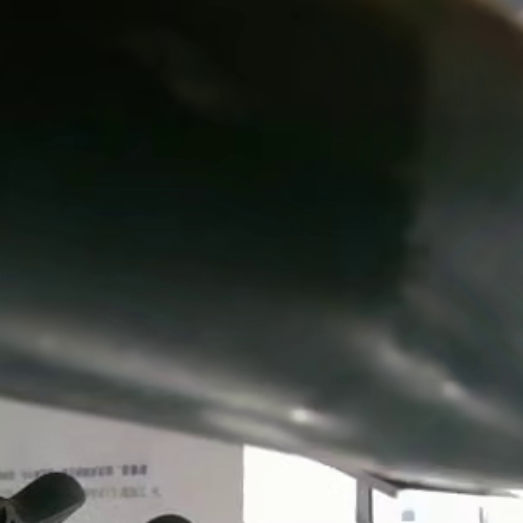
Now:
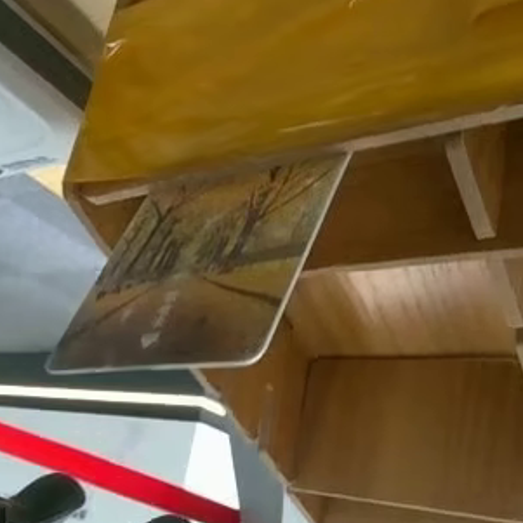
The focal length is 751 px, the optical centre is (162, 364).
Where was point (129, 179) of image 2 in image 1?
out of view
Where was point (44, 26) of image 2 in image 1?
out of view
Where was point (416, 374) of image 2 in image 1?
out of view
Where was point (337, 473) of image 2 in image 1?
out of view
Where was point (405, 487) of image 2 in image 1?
out of view
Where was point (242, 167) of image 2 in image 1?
out of view
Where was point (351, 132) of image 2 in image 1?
out of view
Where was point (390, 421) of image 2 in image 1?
out of view
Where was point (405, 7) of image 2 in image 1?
out of view
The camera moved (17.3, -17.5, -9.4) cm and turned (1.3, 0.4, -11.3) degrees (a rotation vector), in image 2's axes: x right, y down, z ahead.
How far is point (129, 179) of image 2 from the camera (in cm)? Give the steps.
Same point in image 1: out of view, so can't triangulate
Depth ≈ 18.1 cm
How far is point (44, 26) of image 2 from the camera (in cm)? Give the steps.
Same point in image 1: out of view, so can't triangulate
Depth ≈ 23.5 cm
